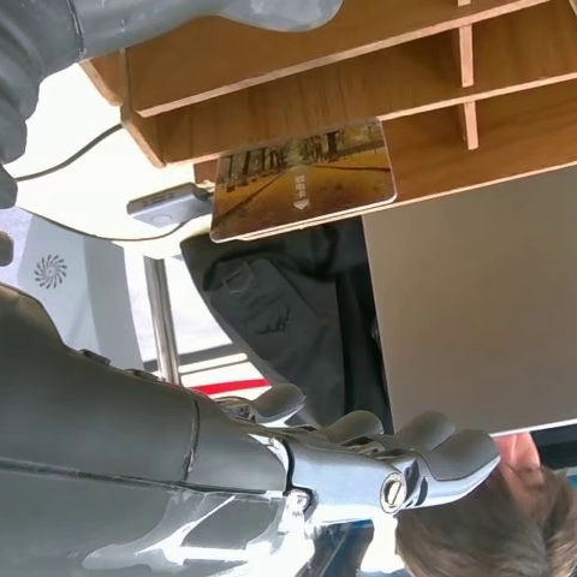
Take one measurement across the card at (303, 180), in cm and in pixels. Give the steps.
True span ≈ 5.4 cm
Edge pixels: (213, 202), (389, 161)
Span in the image = √((389 − 213)² + (202 − 161)²) = 181 px
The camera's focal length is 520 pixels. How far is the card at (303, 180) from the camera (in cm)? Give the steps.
Distance from the camera = focal length × true span / span in the image = 520 × 5.4 / 181 = 15.5 cm
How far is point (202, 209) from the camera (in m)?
0.481
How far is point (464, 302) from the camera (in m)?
0.312
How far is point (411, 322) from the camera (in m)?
0.312
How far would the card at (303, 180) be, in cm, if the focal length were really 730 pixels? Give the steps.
Distance from the camera = focal length × true span / span in the image = 730 × 5.4 / 181 = 21.8 cm
